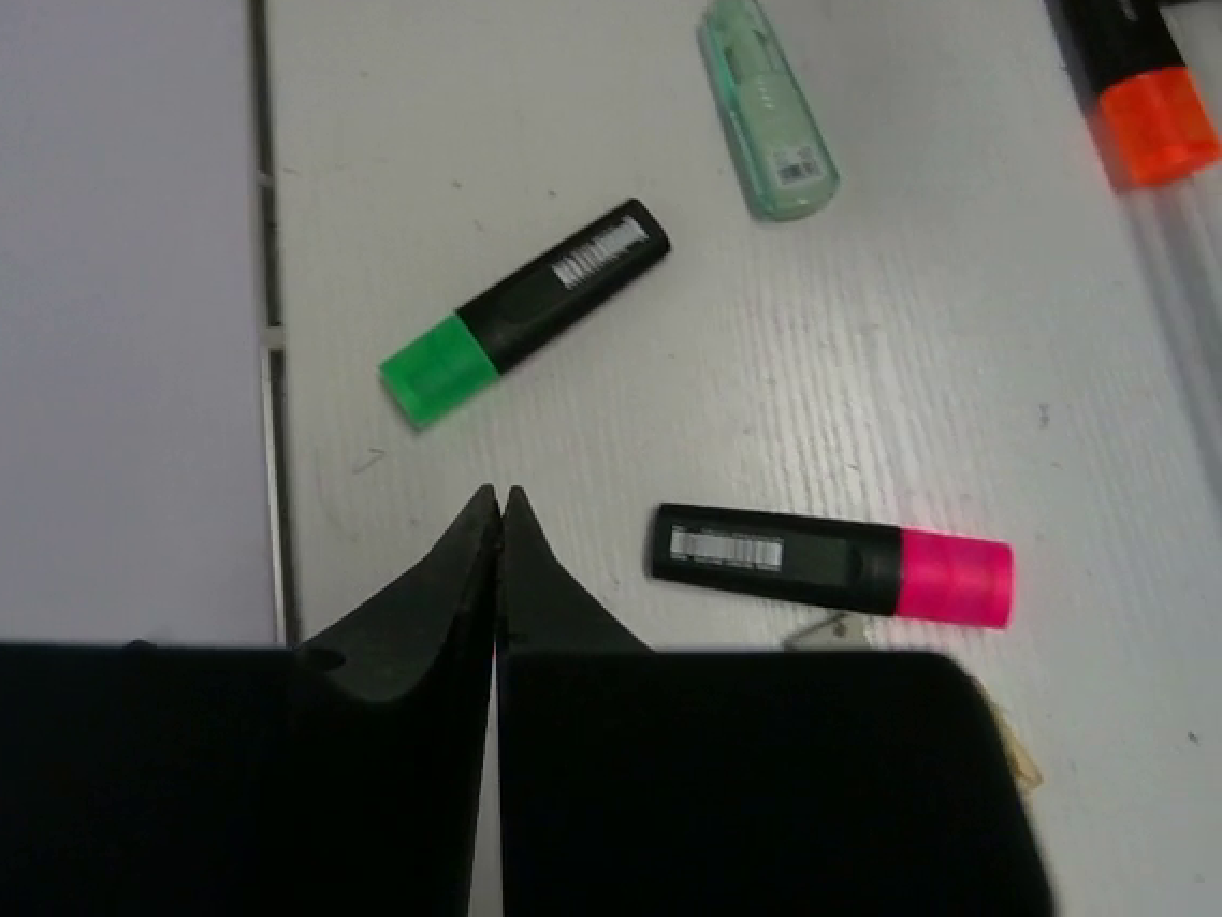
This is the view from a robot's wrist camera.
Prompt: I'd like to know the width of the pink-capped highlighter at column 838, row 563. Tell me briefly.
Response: Something like 0.026 m.

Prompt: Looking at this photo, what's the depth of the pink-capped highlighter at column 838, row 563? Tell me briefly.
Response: I'd say 0.249 m.

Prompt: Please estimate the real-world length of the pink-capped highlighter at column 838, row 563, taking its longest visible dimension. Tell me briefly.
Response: Maybe 0.104 m.

